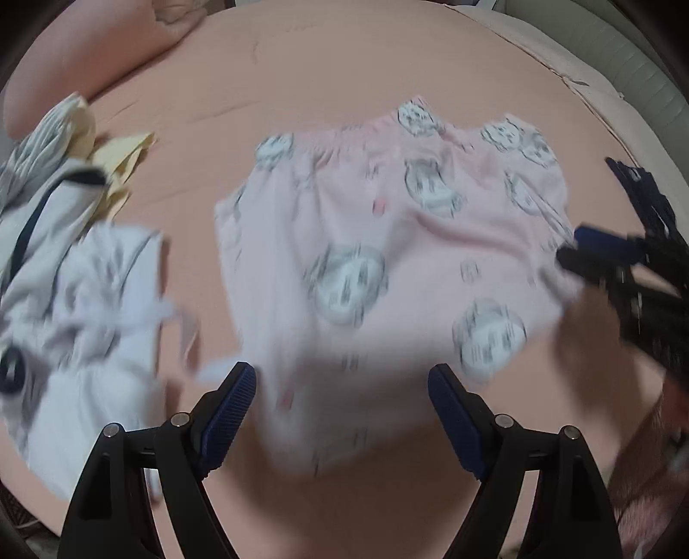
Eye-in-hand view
(1) how far apart point (x=461, y=448) and point (x=194, y=427)
In centimeters, please.
Solution: 8.8 centimeters
(2) what depth is point (x=461, y=448) at
In centimeters, please.
Solution: 7.2 centimeters
(3) How far are point (x=474, y=458) and point (x=209, y=423) from each other? In centimeters, please.
Solution: 8.3 centimeters
(4) How far does point (x=194, y=427) lie from the point of view of this shot? In centimeters, please.
Solution: 6.5 centimeters
(5) Estimate depth: point (x=172, y=445). In centimeters, please.
Solution: 5.3 centimeters
(6) Which sits closer to the camera, point (x=524, y=459) or point (x=209, y=423), in this frame?
Solution: point (x=524, y=459)
(7) Can you tell how far point (x=530, y=443) is from the camera? In centimeters, please.
Solution: 5.4 centimeters
(8) Please tell me the depth of point (x=474, y=458) as seen from the camera. In centimeters, please.
Solution: 6.2 centimeters
